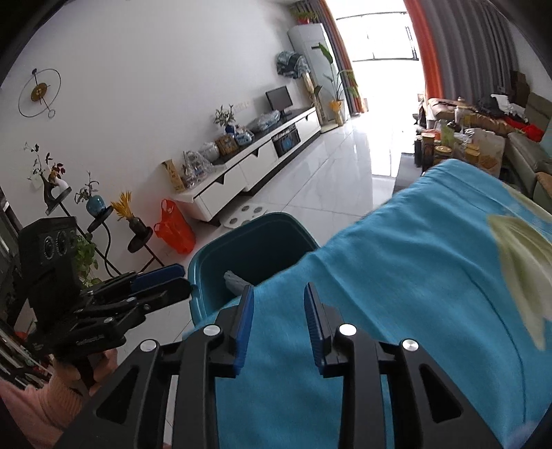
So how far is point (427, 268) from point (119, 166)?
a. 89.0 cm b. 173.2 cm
b.
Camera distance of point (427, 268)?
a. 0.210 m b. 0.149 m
b.
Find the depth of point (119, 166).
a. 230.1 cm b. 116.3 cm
b.
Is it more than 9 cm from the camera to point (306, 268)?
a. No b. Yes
b.
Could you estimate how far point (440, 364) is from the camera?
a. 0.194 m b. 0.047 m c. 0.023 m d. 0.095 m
d.
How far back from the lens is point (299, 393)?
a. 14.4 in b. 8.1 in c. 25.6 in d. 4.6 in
d.
